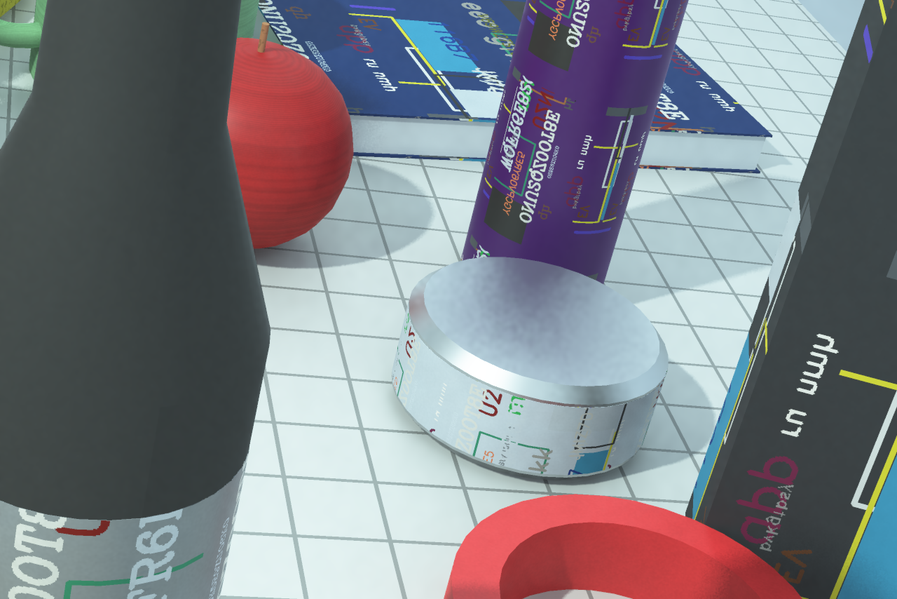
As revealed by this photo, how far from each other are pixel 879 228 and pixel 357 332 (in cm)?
20.5

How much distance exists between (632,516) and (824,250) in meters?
0.10

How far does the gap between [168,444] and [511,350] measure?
0.25 meters

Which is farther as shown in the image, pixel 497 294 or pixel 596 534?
pixel 497 294

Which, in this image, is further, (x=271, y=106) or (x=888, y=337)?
(x=271, y=106)

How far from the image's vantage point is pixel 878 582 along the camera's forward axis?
1.640 ft

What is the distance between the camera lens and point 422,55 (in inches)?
30.59

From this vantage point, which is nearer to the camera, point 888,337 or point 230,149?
point 230,149

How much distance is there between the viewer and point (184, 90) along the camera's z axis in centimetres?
27.6

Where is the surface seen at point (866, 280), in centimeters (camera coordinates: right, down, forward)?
(10.8, -0.5, 45.8)

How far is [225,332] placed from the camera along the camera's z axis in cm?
29.5

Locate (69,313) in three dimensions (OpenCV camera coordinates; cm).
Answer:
(-6.1, 0.2, 28.2)

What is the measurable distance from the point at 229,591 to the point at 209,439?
0.577ft

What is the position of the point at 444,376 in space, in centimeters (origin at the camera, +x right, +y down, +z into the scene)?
(-0.1, 2.3, 53.5)

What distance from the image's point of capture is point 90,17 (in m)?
0.27

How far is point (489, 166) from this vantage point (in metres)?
0.62

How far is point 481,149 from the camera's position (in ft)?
2.42

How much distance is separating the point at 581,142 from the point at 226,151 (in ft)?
1.04

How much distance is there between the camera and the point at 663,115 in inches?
30.61

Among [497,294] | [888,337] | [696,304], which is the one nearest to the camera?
[888,337]

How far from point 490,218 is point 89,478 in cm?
34.6

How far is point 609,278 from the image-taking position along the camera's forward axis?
2.207 feet

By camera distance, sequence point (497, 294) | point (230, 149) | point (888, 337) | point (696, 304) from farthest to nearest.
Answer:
1. point (696, 304)
2. point (497, 294)
3. point (888, 337)
4. point (230, 149)
